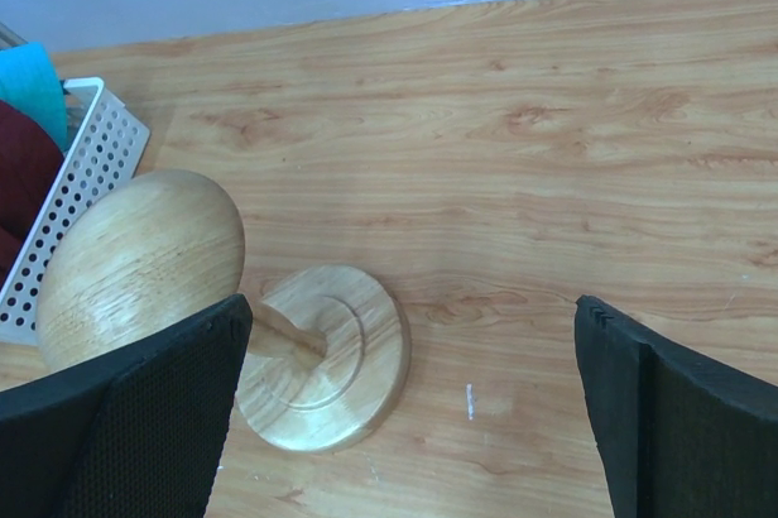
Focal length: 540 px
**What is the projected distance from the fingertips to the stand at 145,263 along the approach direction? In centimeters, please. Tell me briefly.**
7.2cm in the pointing direction.

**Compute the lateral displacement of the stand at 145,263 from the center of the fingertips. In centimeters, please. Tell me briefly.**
Approximately 12.8cm left.

